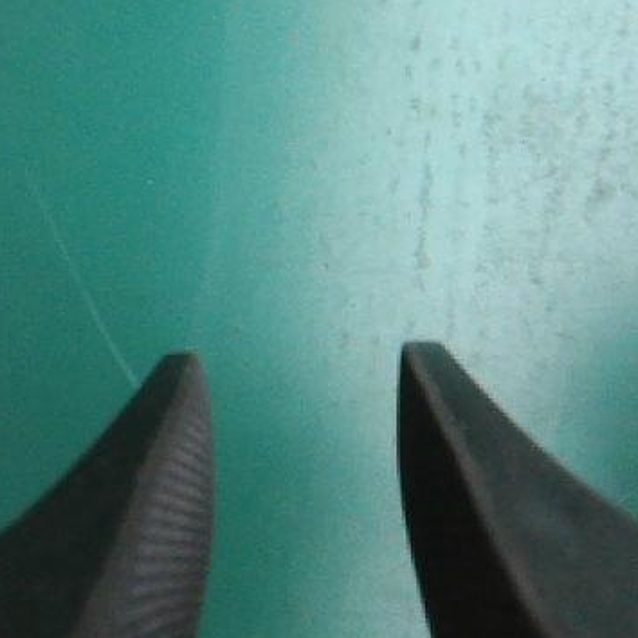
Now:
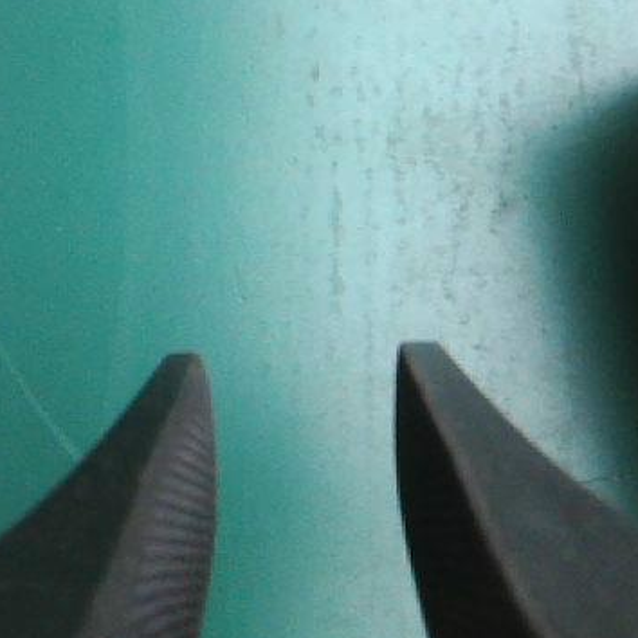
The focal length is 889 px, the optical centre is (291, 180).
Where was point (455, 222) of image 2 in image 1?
[547, 206]
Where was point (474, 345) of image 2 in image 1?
[559, 332]
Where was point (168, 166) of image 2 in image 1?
[261, 128]
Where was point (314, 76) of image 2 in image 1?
[414, 47]
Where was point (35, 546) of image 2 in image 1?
on the gripper
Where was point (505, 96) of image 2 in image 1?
[610, 80]
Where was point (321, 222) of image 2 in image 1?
[411, 196]
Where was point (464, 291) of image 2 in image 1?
[551, 277]
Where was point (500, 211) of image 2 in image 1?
[595, 198]
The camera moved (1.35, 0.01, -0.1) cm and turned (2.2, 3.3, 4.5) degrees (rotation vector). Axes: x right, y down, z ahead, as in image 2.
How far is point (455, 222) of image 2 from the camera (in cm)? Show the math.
In image 1: (547, 206)
Lens distortion: small
Without the rotation = (547, 206) rotated by (-2.2, -3.3, -4.5) degrees = (495, 222)
Parallax in x = 495 − 455 = 40 px
Pixels from centre = 495 − 291 = 204 px
Depth = (focal length × move right − pixels from centre × move ahead) / parallax = (889 × 1.35 − 204 × (-0.1)) / 40 = (1200.15 − (-20.4)) / 40 = 1220.55 / 40 = 30.5 cm
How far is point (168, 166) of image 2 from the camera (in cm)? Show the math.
In image 1: (261, 128)
Lens distortion: small
Without the rotation = (261, 128) rotated by (-2.2, -3.3, -4.5) degrees = (207, 167)
Parallax in x = 207 − 168 = 39 px
Pixels from centre = 207 − 291 = -84 px
Depth = (focal length × move right − pixels from centre × move ahead) / parallax = (889 × 1.35 − (-84) × (-0.1)) / 39 = (1200.15 − 8.4) / 39 = 1191.75 / 39 = 30.6 cm
